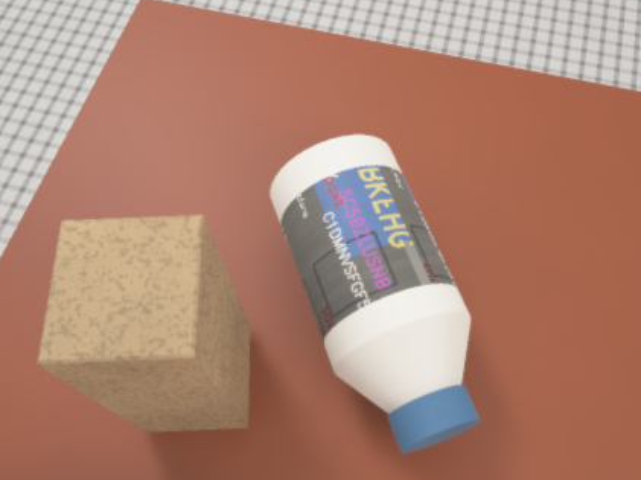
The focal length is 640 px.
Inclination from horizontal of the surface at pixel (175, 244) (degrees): 0
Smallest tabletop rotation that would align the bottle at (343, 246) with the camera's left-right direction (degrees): 71
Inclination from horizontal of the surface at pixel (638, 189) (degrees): 0
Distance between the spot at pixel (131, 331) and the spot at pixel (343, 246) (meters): 0.087
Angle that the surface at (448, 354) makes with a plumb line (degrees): 44
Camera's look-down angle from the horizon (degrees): 63
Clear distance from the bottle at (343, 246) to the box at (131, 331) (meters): 0.025
